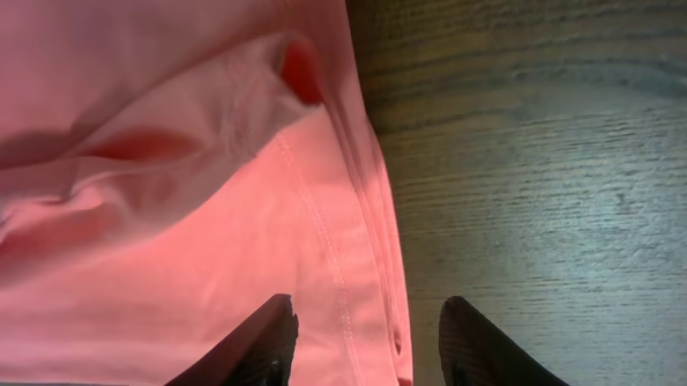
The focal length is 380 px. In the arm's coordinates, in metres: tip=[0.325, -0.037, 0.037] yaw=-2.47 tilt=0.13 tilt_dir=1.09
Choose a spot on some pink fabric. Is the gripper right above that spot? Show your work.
Pink fabric: at (196, 201)
Going straight down, the gripper lands at: (381, 212)
Gap right in the image: about -0.070 m
Gap up in the image: about 0.001 m
Image right, in the arm's axes = (cos(yaw), sin(yaw)) = (cos(-2.47), sin(-2.47)) = (-0.783, -0.622)
Image up, in the arm's axes = (-sin(yaw), cos(yaw)) = (0.622, -0.783)
Move = gap right * image right + gap up * image up = -0.070 * (-0.783, -0.622) + 0.001 * (0.622, -0.783) = (0.055, 0.043) m
New position = tip + move = (0.325, -0.037) + (0.055, 0.043) = (0.380, 0.006) m
Length of the move = sqrt(0.055^2 + 0.043^2) = 0.070 m
Lined up (within 0.02 m)? 0.070 >= 0.02, so no
